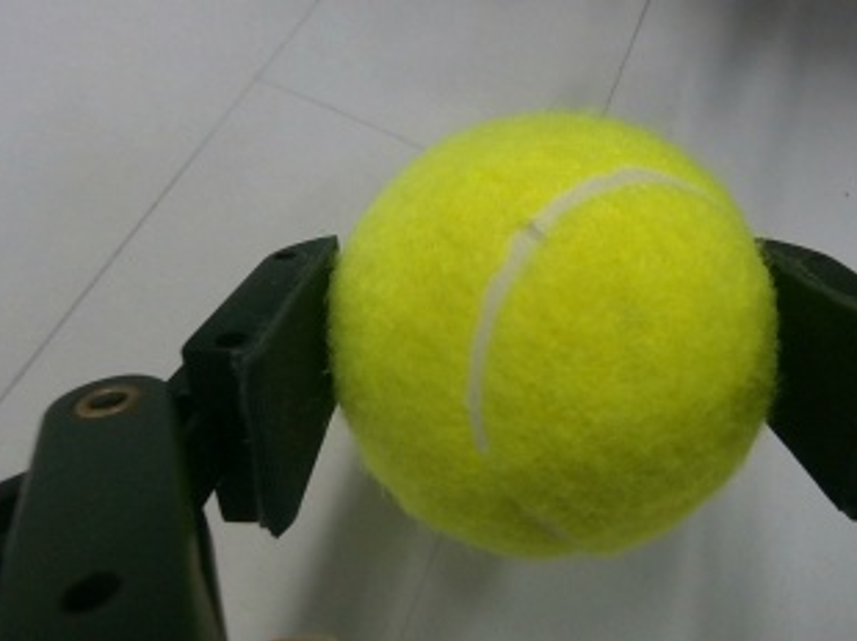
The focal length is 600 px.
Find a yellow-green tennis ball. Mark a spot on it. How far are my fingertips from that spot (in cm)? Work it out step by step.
Where the fingertips would meet: at (529, 305), depth ≈ 10.8 cm
Yellow-green tennis ball: at (554, 313), depth ≈ 7.6 cm
Ahead = object depth − fingertip depth = 7.6 − 10.8 = -3.2 cm
Right of the fingertips ≈ 0.2 cm
Down from the fingertips ≈ 0.2 cm
Straight-line distance = √(ahead² + right² + down²) = √((-3.2)² + 0.2² + 0.2²) = 3.2 cm
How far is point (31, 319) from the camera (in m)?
0.127
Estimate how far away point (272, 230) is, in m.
0.146
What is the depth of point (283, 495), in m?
0.082
